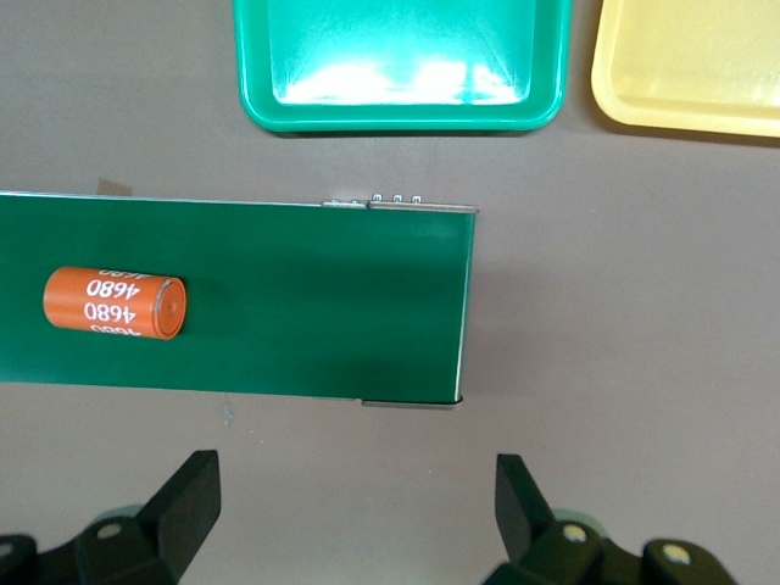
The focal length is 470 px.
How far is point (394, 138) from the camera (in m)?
0.392
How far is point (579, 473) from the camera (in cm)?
46.6
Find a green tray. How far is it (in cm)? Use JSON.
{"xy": [339, 63], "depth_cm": 37.8}
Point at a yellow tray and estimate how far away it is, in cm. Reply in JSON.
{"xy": [678, 63], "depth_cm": 37.3}
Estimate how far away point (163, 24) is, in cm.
37.4
